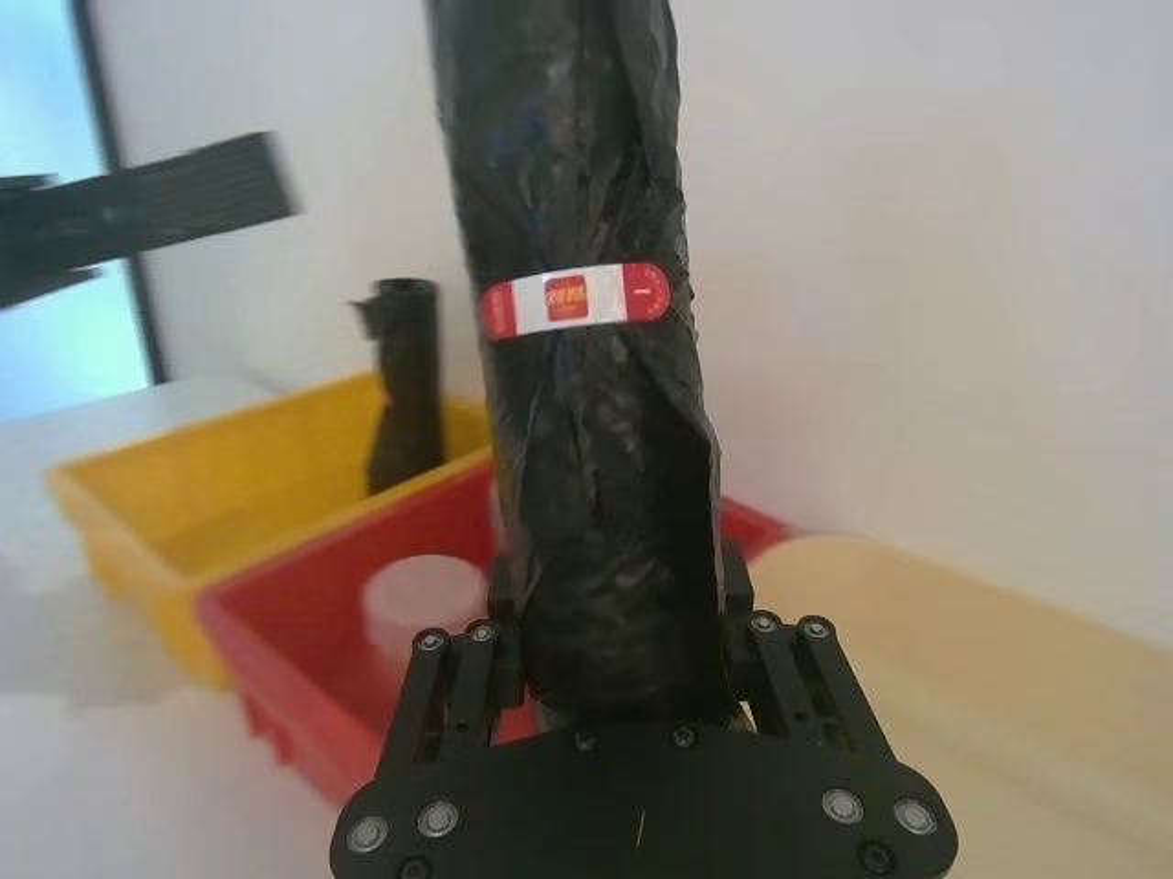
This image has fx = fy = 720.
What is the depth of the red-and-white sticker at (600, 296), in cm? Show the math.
True size ≈ 3.2 cm
Edge pixels: (483, 311), (669, 288)
Apparent size = √((669 - 483)² + (311 - 288)²) = 187 px
Distance from the camera = focal length · true size / apparent size = 720 · 3.2 / 187 = 12.3 cm
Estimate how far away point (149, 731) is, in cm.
33.3
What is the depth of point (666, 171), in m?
0.119
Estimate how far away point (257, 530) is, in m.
0.483
